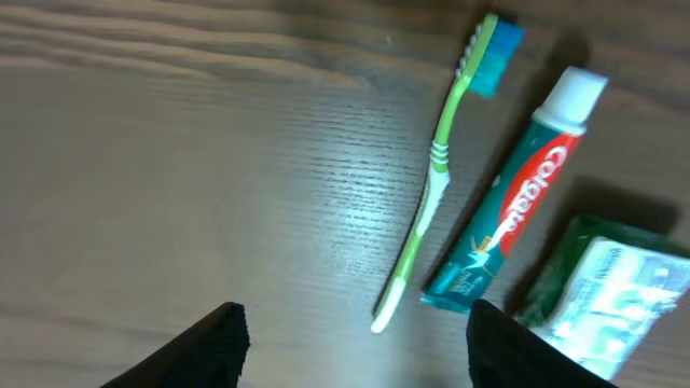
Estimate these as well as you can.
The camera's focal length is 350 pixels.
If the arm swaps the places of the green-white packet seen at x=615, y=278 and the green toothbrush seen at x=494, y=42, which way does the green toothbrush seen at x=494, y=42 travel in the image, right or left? right
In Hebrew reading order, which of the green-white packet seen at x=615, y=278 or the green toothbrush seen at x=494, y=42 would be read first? the green-white packet
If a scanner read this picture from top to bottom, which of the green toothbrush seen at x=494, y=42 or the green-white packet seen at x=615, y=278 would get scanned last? the green-white packet
